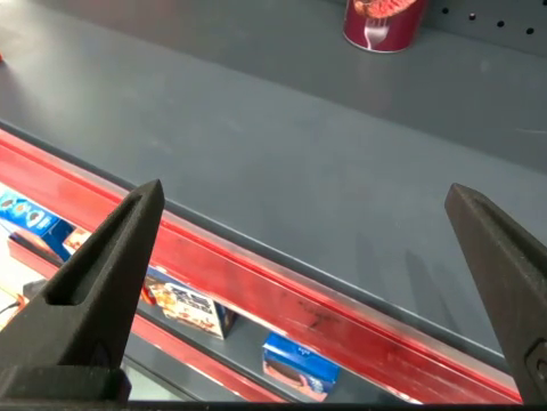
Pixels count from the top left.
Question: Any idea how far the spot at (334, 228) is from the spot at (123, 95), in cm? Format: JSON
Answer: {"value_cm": 22.9}

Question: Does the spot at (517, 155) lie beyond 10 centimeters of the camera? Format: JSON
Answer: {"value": true}

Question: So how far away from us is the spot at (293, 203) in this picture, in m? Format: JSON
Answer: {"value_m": 0.264}

